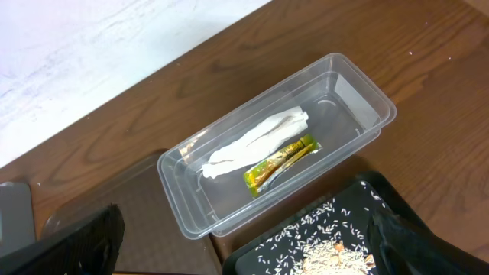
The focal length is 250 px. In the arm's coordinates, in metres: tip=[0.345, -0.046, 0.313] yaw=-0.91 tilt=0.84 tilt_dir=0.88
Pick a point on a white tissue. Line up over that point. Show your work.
White tissue: pixel (283, 125)
Where the gripper would land: (291, 235)
Gap right in the picture ≈ -0.001 m
Gap up in the picture ≈ 0.170 m
Picture right, in the arm's axes = (cos(yaw), sin(yaw)) = (cos(-0.91), sin(-0.91)) = (0.614, -0.790)
Picture up, in the arm's axes = (-sin(yaw), cos(yaw)) = (0.790, 0.614)
Move = gap right · picture right + gap up · picture up = -0.001 · (0.614, -0.790) + 0.170 · (0.790, 0.614) = (0.134, 0.105) m
Target = tip + move = (0.345, -0.046) + (0.134, 0.105) = (0.479, 0.059) m
Length of the move = √(0.134² + 0.105²) = 0.170 m
Lined up already (within 0.02 m)? 0.170 ≥ 0.02, so no
